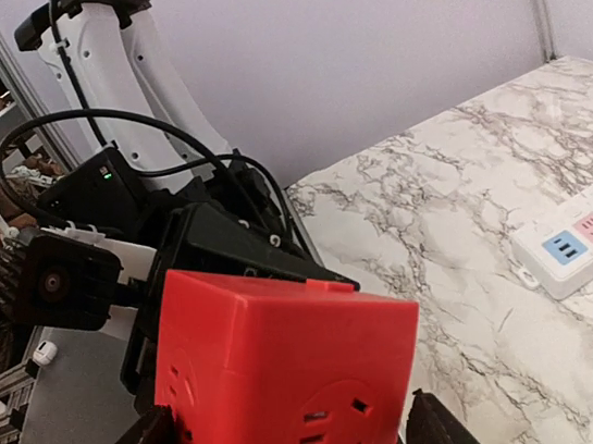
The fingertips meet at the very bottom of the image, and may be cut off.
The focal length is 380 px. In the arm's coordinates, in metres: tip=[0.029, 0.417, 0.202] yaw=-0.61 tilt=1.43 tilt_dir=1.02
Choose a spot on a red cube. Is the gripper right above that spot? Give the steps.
Red cube: pixel (283, 375)
Where the gripper would land: below the image
Error right in the image ≈ 0.012 m
Error up in the image ≈ -0.004 m
Image right, in the arm's axes = (cos(yaw), sin(yaw)) = (cos(-0.61), sin(-0.61)) = (0.820, -0.573)
Image up, in the arm's axes = (-sin(yaw), cos(yaw)) = (0.573, 0.820)
Move = error right × image right + error up × image up = 0.012 × (0.820, -0.573) + (-0.004) × (0.573, 0.820) = (0.008, -0.010) m
Goal = tip + move = (0.029, 0.417) + (0.008, -0.010) = (0.037, 0.407) m
Length of the move = √(0.008² + (-0.010)²) = 0.013 m
Lined up (within 0.02 m)? 0.013 < 0.02, so yes
